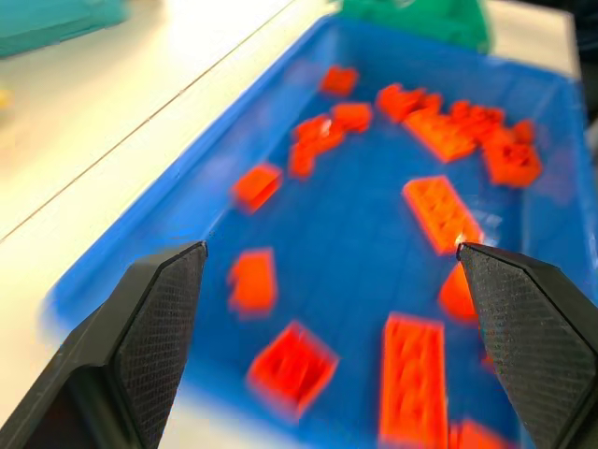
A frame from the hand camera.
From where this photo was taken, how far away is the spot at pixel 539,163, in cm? 28.5 centimetres
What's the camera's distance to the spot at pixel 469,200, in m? 0.279 metres
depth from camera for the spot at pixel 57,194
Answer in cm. 25.3 centimetres
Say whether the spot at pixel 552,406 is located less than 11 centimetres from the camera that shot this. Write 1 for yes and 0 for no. 1
